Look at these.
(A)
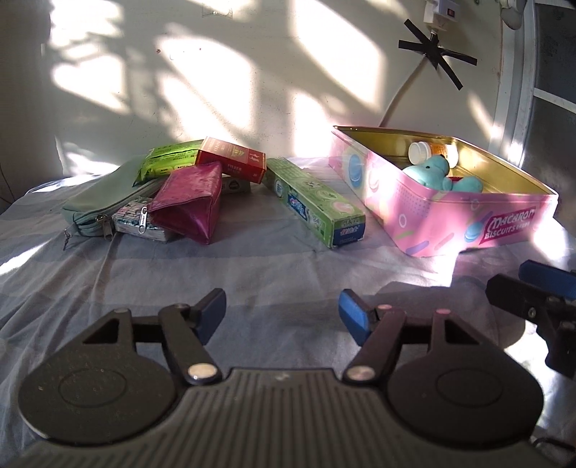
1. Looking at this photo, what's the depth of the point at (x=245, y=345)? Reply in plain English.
It's roughly 168 millimetres from the lens.
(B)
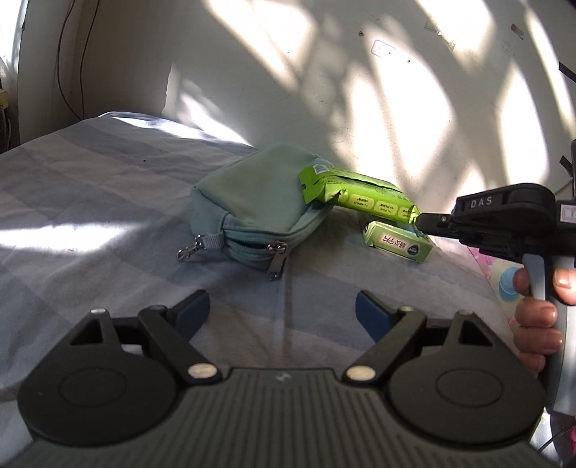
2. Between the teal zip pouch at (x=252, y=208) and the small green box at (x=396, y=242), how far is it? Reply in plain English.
Best guess: 161 millimetres.
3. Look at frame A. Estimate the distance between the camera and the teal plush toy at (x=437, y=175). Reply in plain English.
281 millimetres from the camera.
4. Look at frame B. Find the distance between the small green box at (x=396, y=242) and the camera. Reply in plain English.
It's about 270 millimetres away.
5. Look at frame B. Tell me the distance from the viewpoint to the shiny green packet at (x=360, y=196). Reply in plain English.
Its depth is about 249 millimetres.
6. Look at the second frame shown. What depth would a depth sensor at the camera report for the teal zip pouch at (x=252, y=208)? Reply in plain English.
Looks like 209 millimetres.
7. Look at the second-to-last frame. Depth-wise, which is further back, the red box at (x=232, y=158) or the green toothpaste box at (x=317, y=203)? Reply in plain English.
the red box
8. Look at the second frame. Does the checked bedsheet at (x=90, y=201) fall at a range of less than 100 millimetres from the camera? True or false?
false
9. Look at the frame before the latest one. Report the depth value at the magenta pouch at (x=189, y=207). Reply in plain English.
About 249 millimetres.
